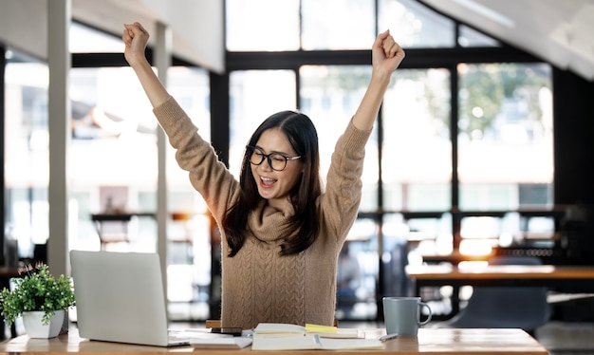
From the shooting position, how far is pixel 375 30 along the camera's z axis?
9836 mm

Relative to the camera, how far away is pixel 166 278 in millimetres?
7773

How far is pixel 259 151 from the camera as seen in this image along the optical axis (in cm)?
256

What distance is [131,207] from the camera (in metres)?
9.48

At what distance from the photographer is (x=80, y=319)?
92.1 inches

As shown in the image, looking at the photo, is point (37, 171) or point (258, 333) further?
point (37, 171)

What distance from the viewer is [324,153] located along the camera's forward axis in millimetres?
9719

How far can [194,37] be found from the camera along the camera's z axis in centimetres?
827

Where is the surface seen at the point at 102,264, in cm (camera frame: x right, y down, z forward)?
(-43, 19, 223)

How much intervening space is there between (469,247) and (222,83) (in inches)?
112

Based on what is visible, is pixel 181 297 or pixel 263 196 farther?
pixel 181 297

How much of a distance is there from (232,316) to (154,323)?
499 mm

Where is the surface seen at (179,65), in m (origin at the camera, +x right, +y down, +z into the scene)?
(-1.14, -1.08, 9.81)

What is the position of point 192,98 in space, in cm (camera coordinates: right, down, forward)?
(-101, -76, 977)

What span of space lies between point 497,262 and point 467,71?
13.3ft

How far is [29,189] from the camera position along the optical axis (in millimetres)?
8703

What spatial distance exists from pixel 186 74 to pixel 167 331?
7.77 metres

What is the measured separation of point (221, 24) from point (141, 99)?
1.08 metres

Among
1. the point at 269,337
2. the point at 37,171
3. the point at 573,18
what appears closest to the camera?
the point at 269,337

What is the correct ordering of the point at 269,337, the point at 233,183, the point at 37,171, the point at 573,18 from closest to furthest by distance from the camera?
the point at 269,337, the point at 233,183, the point at 573,18, the point at 37,171

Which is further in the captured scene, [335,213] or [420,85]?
[420,85]

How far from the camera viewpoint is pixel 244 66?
983 centimetres

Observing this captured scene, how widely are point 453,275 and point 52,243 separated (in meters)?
2.05
